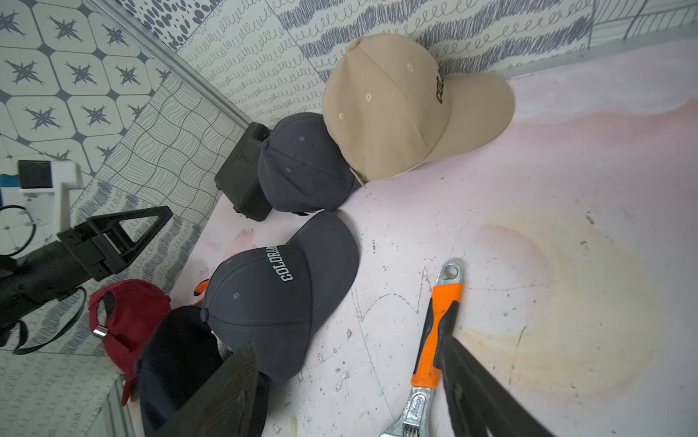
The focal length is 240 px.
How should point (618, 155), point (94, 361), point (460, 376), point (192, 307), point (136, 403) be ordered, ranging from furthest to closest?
point (94, 361)
point (136, 403)
point (192, 307)
point (618, 155)
point (460, 376)

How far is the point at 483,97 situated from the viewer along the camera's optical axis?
33.7cm

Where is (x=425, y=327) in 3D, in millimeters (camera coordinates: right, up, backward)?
(82, -109, -252)

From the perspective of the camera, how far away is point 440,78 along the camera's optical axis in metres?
0.312

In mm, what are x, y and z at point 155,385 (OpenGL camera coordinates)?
(-202, -170, -259)

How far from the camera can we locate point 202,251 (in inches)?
25.50

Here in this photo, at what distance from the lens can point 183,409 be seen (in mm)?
66

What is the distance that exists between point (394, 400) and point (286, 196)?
287 mm

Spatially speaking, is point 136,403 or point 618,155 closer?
point 618,155

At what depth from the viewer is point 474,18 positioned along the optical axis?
1.049 ft

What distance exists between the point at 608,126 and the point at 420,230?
207 millimetres

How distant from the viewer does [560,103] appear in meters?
0.279

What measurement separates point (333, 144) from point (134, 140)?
1.855 ft

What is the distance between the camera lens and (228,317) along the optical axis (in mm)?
297

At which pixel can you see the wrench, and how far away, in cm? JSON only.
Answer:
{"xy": [442, 303], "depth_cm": 24.9}

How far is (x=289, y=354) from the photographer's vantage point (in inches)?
12.05

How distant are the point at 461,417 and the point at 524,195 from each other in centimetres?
24.7

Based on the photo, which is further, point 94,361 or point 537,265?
point 94,361
